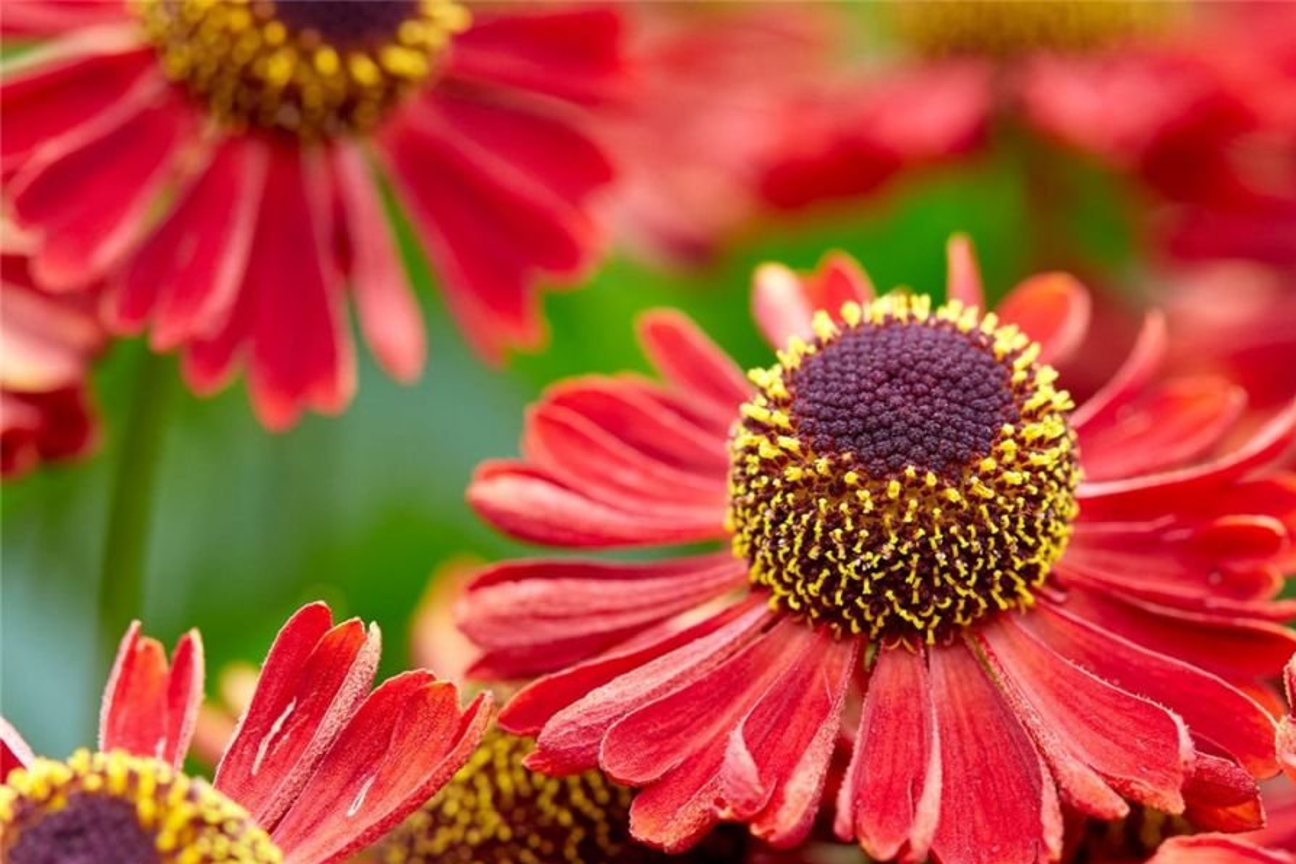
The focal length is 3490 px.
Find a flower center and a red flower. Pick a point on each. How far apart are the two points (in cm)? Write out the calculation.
Flower center: pixel (551, 848), depth: about 20.6 cm
Red flower: pixel (900, 577), depth: about 20.0 cm
Offset in the image plane: about 2.6 cm
Depth offset = 20.6 - 20.0 = 0.6 cm
Straight-line distance = sqrt(offset in the image plane^2 + depth offset^2) = sqrt(2.6^2 + 0.6^2) = 2.7 cm
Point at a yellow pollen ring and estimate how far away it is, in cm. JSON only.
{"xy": [906, 511], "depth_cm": 20.0}
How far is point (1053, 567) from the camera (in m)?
0.21
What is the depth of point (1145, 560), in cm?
20.8
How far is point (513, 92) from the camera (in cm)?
25.9
